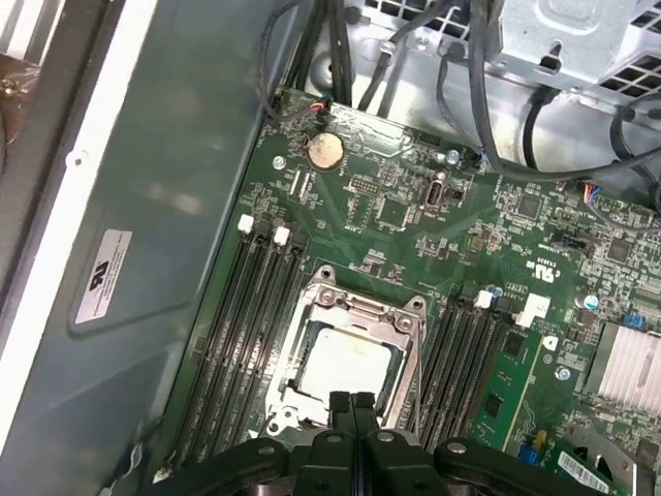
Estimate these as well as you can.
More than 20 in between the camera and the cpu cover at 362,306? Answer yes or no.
no
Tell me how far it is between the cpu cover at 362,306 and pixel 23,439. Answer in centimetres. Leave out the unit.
15.8
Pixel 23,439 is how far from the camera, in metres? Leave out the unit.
0.114
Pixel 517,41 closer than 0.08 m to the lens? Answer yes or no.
no
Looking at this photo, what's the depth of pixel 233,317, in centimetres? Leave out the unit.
23.3
